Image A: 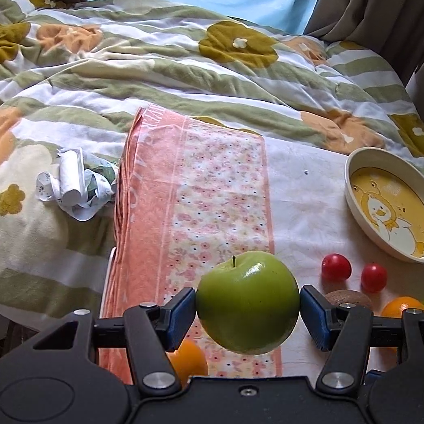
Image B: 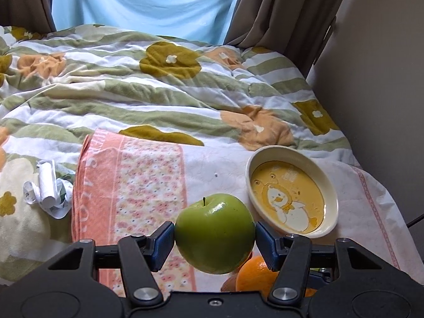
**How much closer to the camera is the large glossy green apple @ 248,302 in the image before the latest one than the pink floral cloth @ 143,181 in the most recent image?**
0.235 metres

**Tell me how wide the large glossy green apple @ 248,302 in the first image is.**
approx. 0.050 metres

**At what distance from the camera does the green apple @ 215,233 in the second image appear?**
approx. 0.129 metres

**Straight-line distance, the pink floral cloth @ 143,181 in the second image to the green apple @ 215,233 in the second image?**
approx. 0.262 metres

